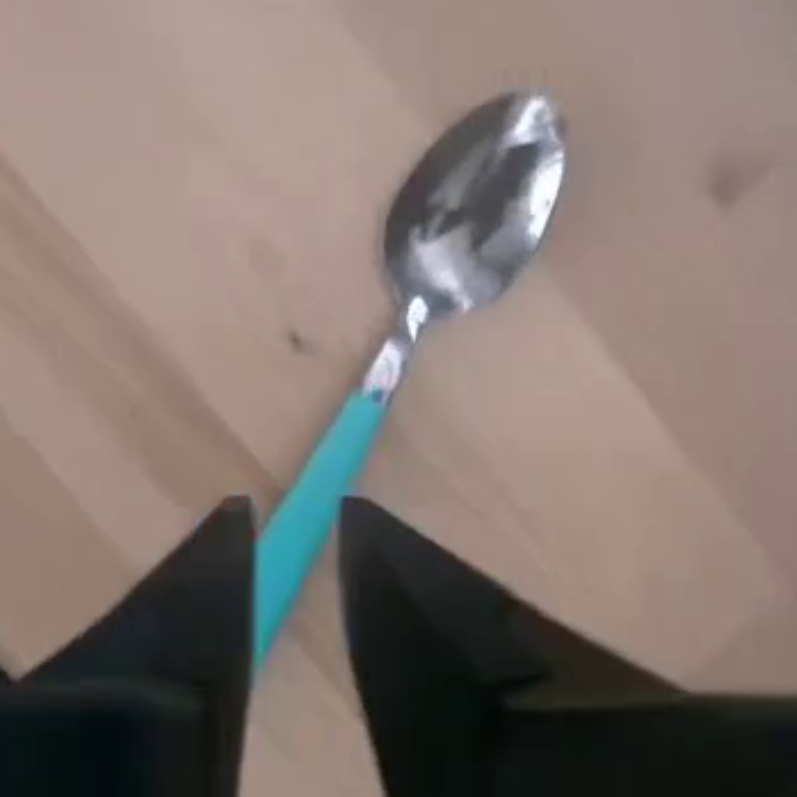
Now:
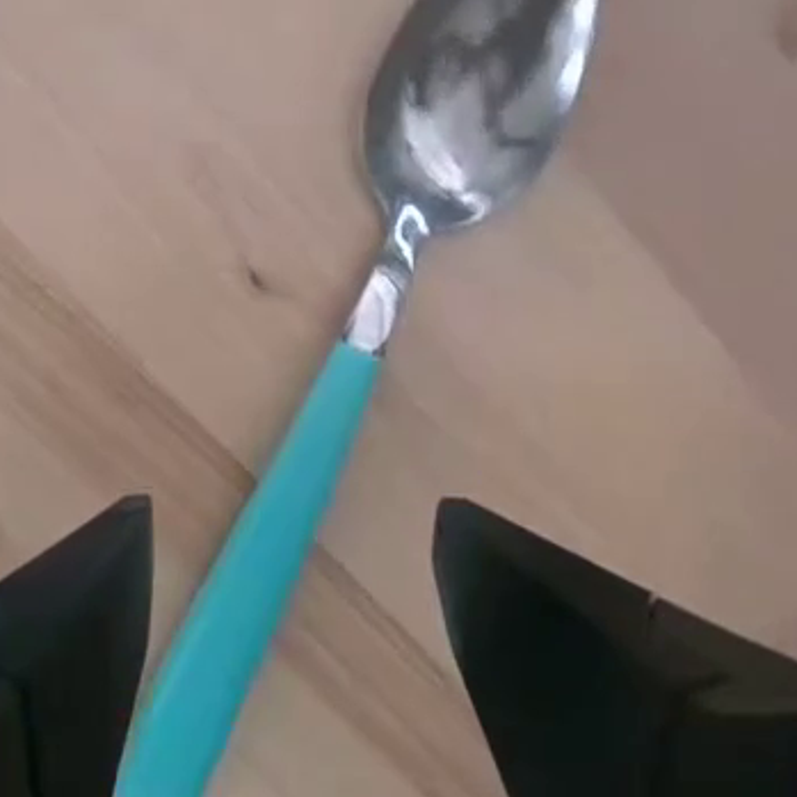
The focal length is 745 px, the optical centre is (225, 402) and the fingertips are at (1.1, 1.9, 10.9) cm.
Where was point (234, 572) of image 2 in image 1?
[263, 566]
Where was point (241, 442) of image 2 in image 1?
[274, 463]
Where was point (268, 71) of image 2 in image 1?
[313, 195]
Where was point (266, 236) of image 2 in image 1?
[305, 311]
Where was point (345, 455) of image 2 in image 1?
[354, 478]
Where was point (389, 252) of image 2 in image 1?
[399, 329]
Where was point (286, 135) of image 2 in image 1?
[325, 241]
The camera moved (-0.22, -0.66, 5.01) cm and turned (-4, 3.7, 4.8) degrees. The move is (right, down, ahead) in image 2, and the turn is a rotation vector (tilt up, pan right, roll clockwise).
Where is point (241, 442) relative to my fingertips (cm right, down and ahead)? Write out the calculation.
In image 1: (274, 463)
Lens distortion: small
With the camera's turn undone = (274, 463) rotated by (4, -3.7, -4.8) degrees = (229, 409)
Parallax in y = 409 − 442 = -33 px
Pixels from centre = 409 − 402 = 7 px
Depth = (focal length × move down − pixels from centre × move ahead) ÷ parallax = (745 × (-0.66) − 7 × 5.01) ÷ (-33) = (-491.7 − 35.07) ÷ (-33) = -526.77 ÷ (-33) = 16.0 cm
Right of the camera = (x − centre x) × depth ÷ focal length = (241 − 225) × 16.0 ÷ 745 = 0.3 cm
Down from the camera = (y − centre y) × depth ÷ focal length = (442 − 402) × 16.0 ÷ 745 = 0.9 cm
Offset = (right, down, depth) − fingertips = (0.3, 0.9, 16.0) − (1.1, 1.9, 10.9) = (-0.8, -1.0, 5.1) cm
Would closing now pinch that exact spot? no
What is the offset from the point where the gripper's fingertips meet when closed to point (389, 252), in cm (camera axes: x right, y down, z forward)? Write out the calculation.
In image 1: (399, 329)
Lens distortion: small
With the camera's turn undone = (399, 329) rotated by (4, -3.7, -4.8) degrees = (342, 265)
Parallax in x = 342 − 389 = -47 px
Pixels from centre = 342 − 225 = 117 px
Depth = (focal length × move right − pixels from centre × move ahead) ÷ parallax = (745 × (-0.22) − 117 × 5.01) ÷ (-47) = (-163.9 − 586.17) ÷ (-47) = -750.07 ÷ (-47) = 16.0 cm
Right of the camera = (x − centre x) × depth ÷ focal length = (389 − 225) × 16.0 ÷ 745 = 3.5 cm
Down from the camera = (y − centre y) × depth ÷ focal length = (252 − 402) × 16.0 ÷ 745 = -3.2 cm
Offset = (right, down, depth) − fingertips = (3.5, -3.2, 16.0) − (1.1, 1.9, 10.9) = (2.4, -5.1, 5.1) cm
Would closing now pinch that exact spot? no
